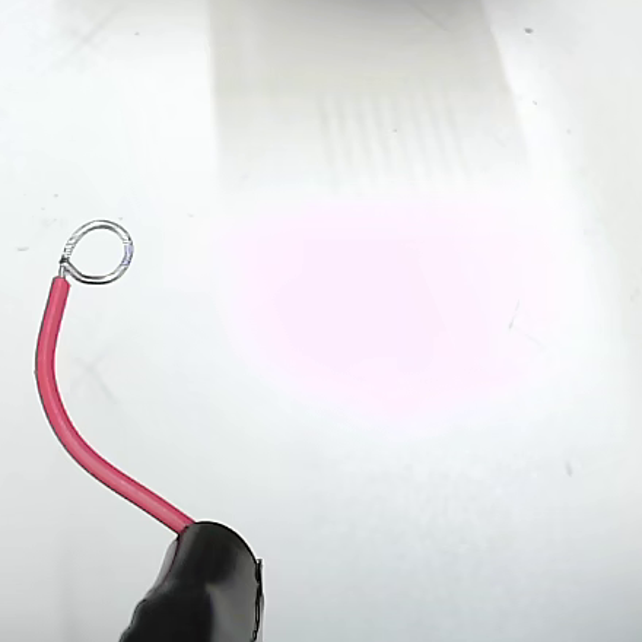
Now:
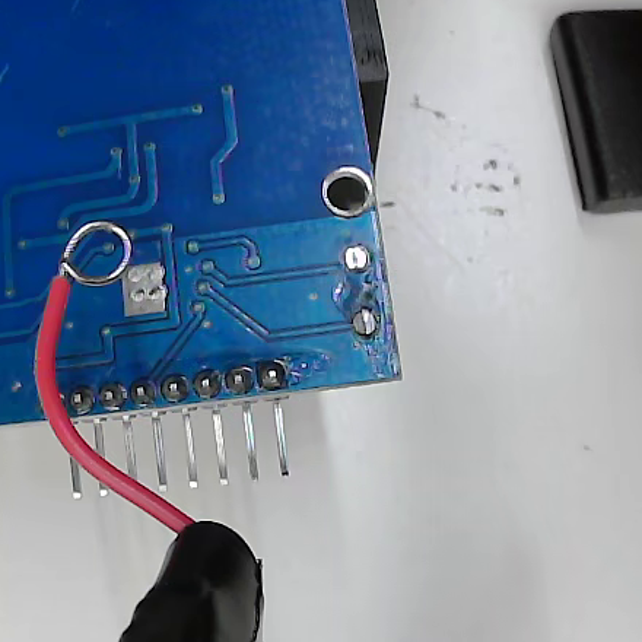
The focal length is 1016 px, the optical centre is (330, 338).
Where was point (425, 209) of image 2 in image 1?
out of view
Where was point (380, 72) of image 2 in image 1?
out of view
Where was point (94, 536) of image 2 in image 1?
[316, 145]
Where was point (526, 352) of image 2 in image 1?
[641, 59]
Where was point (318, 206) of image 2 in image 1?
out of view
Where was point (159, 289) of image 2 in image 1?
out of view
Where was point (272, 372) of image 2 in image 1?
out of view
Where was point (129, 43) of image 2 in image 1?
out of view
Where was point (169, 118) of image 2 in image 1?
out of view
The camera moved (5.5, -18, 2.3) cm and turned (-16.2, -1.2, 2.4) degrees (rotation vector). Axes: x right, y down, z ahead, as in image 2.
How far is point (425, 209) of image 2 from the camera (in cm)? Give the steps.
Same point in image 1: out of view, so can't triangulate
Depth ≈ 24.6 cm
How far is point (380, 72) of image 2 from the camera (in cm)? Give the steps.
Same point in image 1: out of view, so can't triangulate
Depth ≈ 17.1 cm
